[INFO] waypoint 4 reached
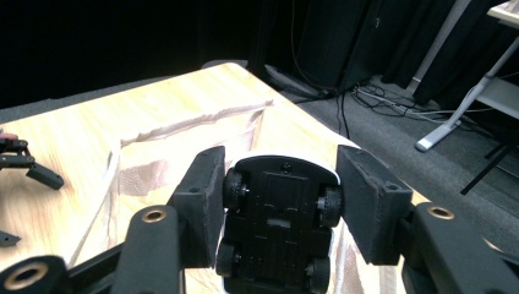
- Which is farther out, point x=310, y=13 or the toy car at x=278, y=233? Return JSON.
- {"value": "point x=310, y=13"}
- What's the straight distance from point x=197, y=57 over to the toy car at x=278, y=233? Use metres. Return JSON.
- {"value_m": 1.6}
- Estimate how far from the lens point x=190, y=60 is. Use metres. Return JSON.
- {"value_m": 1.5}
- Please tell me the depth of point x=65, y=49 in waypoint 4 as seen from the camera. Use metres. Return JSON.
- {"value_m": 1.2}
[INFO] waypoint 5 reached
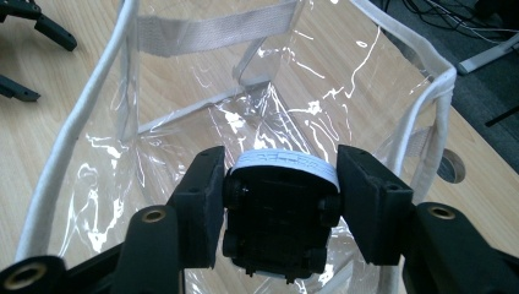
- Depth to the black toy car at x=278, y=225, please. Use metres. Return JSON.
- {"value_m": 0.1}
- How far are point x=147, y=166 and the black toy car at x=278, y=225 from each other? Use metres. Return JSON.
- {"value_m": 0.2}
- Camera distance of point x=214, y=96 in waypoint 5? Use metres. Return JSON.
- {"value_m": 0.3}
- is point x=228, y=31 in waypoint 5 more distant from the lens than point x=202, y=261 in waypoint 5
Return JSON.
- {"value": true}
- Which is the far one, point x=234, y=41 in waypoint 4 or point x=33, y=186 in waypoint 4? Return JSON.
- {"value": "point x=234, y=41 in waypoint 4"}
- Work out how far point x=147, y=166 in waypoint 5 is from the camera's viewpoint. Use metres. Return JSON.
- {"value_m": 0.3}
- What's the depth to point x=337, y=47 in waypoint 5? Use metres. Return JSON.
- {"value_m": 0.4}
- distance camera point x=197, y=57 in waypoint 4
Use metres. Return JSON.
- {"value_m": 1.5}
